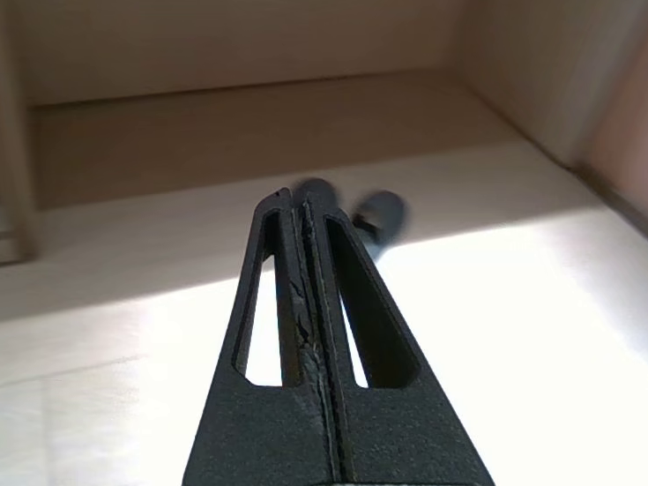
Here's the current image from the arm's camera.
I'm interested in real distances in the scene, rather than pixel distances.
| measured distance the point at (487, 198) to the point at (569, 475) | 60 cm |
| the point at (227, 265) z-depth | 101 cm |
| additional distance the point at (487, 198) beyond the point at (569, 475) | 44 cm |
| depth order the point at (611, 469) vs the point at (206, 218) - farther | The point at (206, 218) |
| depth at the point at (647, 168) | 129 cm |
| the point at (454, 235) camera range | 117 cm |
